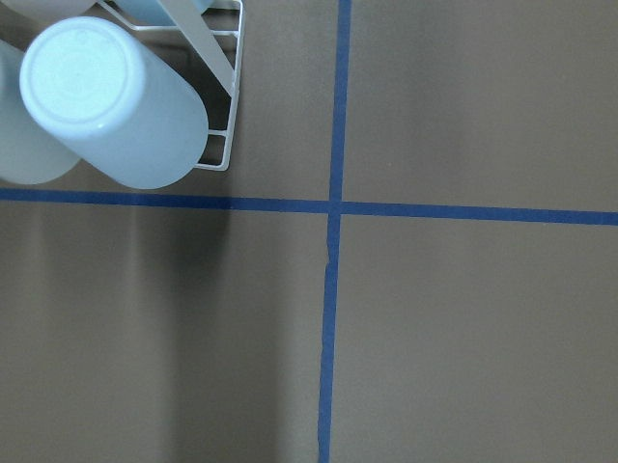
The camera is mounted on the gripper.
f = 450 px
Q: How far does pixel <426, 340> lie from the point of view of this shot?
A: 34.1cm
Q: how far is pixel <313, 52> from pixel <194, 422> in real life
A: 30.4cm
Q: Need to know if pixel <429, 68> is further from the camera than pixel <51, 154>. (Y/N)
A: Y
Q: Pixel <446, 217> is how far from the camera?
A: 34.2cm
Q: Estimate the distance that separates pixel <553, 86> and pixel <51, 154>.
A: 35.2cm
